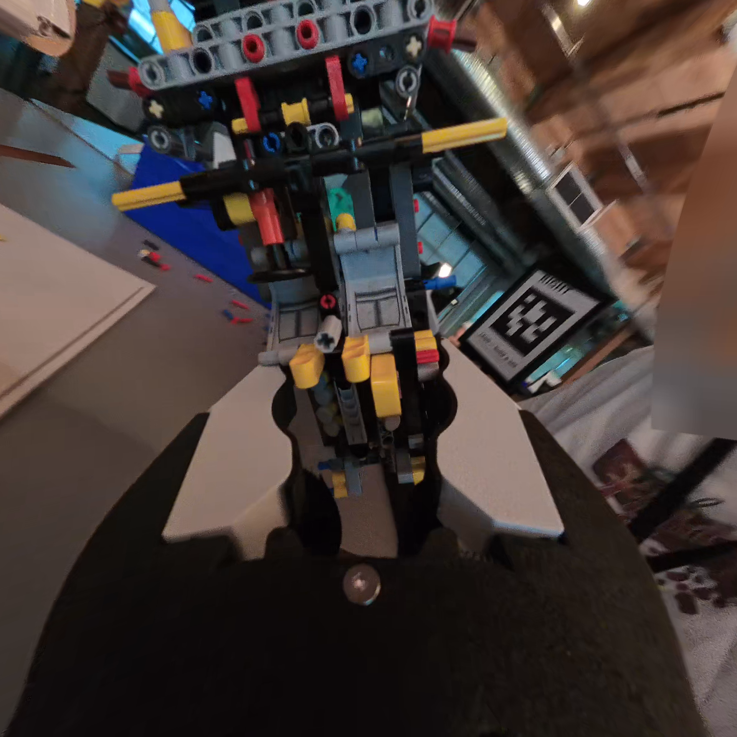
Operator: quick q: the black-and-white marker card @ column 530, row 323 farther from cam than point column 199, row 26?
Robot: yes
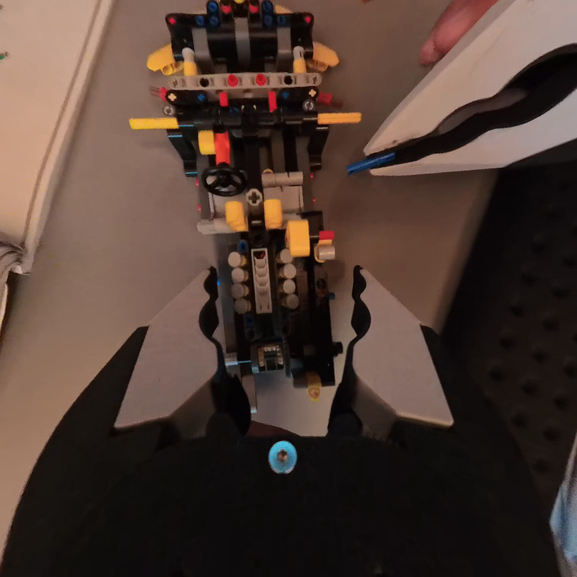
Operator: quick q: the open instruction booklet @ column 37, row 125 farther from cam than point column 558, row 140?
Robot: yes
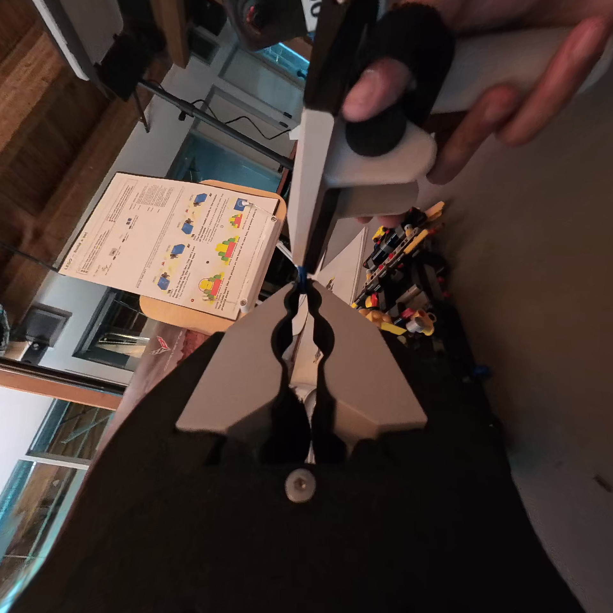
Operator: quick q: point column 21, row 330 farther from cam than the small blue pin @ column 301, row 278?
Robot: yes
